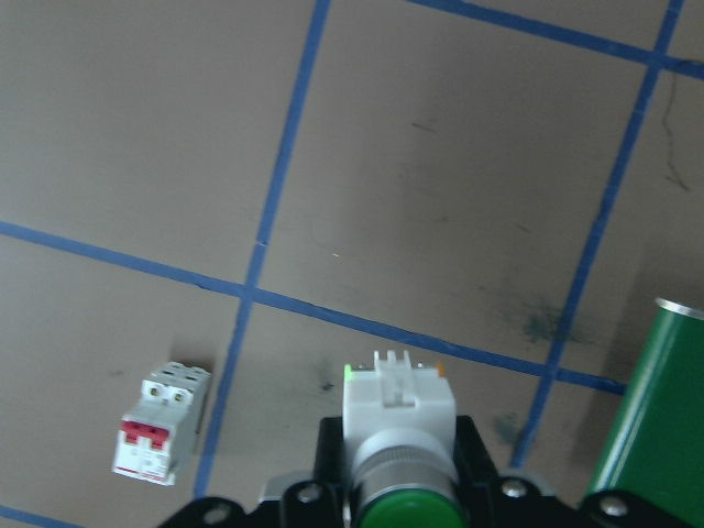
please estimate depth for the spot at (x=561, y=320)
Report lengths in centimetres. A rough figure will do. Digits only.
39
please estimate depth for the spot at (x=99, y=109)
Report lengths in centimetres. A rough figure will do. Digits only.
38
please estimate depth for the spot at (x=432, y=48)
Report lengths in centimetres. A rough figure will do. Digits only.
36
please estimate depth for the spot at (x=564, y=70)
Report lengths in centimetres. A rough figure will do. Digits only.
36
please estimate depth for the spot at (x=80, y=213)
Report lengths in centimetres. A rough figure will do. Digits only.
39
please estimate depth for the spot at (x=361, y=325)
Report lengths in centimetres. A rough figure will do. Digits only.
40
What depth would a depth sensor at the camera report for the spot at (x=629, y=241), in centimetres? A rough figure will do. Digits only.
38
